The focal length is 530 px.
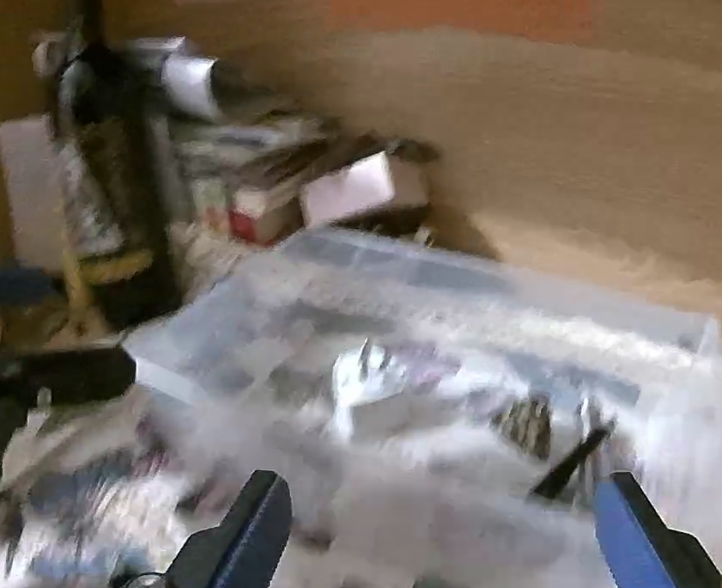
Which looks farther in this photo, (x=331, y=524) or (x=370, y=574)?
(x=331, y=524)

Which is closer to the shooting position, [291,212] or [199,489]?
[199,489]

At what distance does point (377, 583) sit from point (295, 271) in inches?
7.86

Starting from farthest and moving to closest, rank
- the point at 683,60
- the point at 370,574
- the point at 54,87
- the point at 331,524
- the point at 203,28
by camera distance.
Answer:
the point at 203,28
the point at 54,87
the point at 683,60
the point at 331,524
the point at 370,574

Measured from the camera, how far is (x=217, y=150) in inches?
14.12

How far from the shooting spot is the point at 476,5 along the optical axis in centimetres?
33.8

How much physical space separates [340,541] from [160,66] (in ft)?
1.07

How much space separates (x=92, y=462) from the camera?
26.6cm

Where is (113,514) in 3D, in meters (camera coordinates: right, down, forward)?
(-0.132, 0.108, 0.235)

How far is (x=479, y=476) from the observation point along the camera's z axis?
250 mm

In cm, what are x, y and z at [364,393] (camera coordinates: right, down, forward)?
(0.1, 5.0, 26.7)

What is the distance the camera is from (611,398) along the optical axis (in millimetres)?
294

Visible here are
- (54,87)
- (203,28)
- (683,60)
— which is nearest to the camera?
(683,60)

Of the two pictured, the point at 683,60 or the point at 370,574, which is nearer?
the point at 370,574

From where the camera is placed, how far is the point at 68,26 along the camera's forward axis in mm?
295

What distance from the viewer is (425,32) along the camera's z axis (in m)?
0.37

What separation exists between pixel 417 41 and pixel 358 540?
34.2 centimetres

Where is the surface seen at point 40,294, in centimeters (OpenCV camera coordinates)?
(-15.7, -0.4, 22.5)

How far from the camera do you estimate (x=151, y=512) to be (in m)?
0.24

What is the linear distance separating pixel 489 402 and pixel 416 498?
0.273ft

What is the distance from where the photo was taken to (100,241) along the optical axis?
13.73 inches

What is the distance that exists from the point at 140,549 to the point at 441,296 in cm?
23.8

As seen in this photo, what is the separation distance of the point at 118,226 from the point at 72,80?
11.1 centimetres
